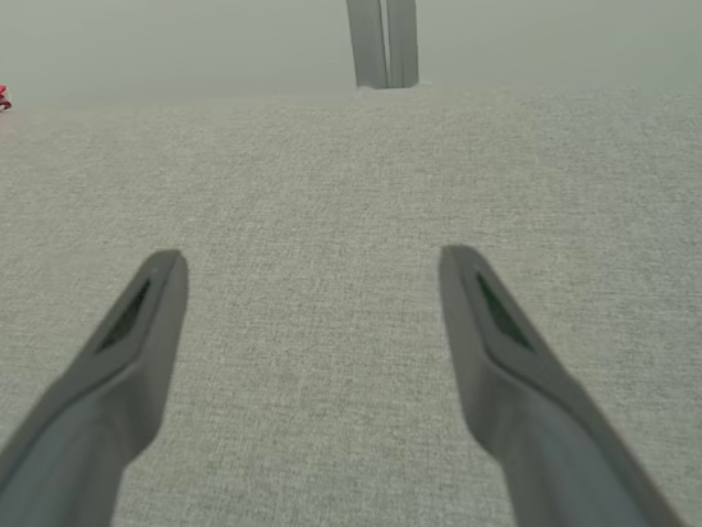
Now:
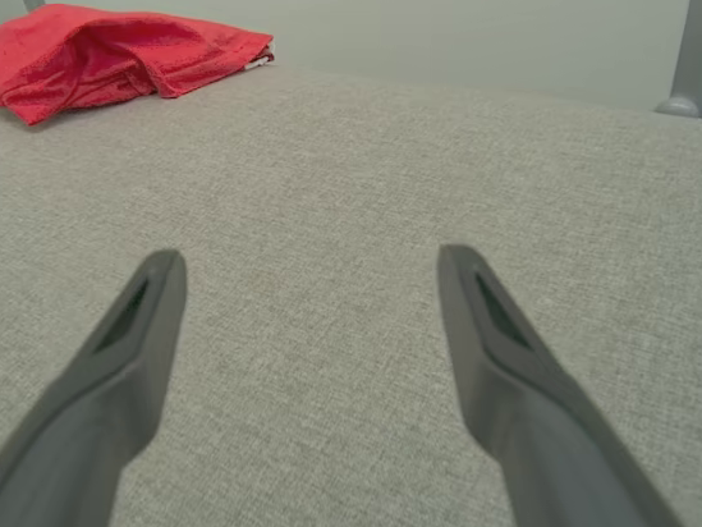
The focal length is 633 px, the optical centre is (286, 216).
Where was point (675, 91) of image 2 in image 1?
[359, 82]
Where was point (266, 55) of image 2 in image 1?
[2, 103]
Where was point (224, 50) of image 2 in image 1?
out of view
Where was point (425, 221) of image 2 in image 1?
[112, 191]
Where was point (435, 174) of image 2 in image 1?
[124, 160]
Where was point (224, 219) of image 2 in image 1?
out of view
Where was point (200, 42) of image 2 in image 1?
out of view
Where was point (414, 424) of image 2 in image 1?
[92, 311]
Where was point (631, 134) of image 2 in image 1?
[269, 107]
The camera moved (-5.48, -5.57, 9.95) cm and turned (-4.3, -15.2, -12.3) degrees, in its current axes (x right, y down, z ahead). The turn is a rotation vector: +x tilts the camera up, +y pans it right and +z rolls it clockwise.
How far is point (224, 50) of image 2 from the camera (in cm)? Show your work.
Same point in image 1: out of view, so can't triangulate
Estimated depth: about 48.1 cm
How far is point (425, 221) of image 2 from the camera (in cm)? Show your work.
Same point in image 1: (112, 191)
Lens distortion: small
With the camera's turn undone = (112, 191) rotated by (4.3, 15.2, 12.3) degrees = (296, 127)
Parallax in x = 296 - 425 = -129 px
Pixels from centre = 296 - 286 = 10 px
Depth = (focal length * move right - pixels from centre * move ahead) / parallax = (633 * (-5.48) - 10 * 9.95) / (-129) = (-3468.84 - 99.5) / (-129) = -3568.34 / (-129) = 27.7 cm
